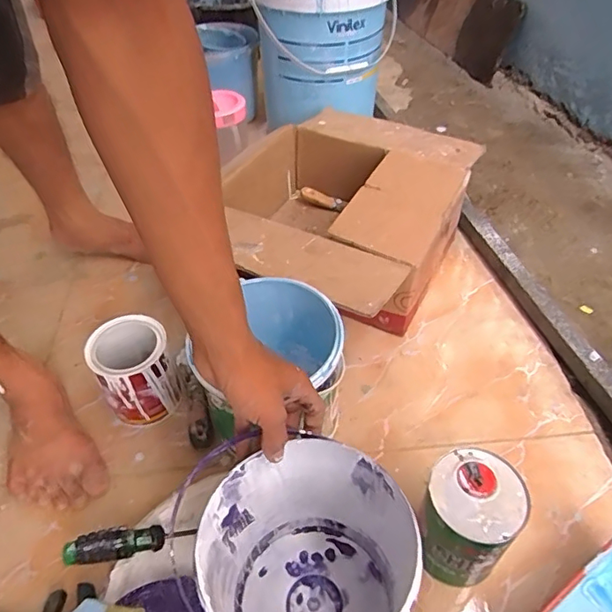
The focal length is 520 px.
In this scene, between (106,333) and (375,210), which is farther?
(375,210)

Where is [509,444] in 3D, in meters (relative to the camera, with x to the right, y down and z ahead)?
(0.279, 0.191, 0.719)

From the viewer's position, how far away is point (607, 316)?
90.4cm

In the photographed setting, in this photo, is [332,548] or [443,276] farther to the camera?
[443,276]

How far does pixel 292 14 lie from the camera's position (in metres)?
1.093

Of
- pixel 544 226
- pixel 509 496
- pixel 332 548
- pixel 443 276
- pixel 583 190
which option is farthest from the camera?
pixel 583 190

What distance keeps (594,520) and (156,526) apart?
0.532m

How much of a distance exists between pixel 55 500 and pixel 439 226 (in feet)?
2.191

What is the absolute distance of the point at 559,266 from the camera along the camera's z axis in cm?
101.1

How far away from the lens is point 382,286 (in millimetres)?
706

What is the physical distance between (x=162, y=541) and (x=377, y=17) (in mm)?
1100

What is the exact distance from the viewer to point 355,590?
0.576 metres

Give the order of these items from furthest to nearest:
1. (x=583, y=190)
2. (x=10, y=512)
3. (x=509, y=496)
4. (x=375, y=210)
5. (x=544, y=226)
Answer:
1. (x=583, y=190)
2. (x=544, y=226)
3. (x=375, y=210)
4. (x=10, y=512)
5. (x=509, y=496)

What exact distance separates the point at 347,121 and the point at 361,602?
875 millimetres

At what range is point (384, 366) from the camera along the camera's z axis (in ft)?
2.710

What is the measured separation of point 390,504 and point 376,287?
295mm

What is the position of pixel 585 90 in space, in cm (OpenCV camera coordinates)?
(70.2, -54.1, 131.6)

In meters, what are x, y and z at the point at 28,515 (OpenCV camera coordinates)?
(-0.350, 0.265, 0.663)

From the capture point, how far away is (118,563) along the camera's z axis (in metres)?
0.603

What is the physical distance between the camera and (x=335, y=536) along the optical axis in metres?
0.612

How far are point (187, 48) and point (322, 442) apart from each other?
13.94 inches

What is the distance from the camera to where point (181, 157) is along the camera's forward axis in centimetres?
35.0
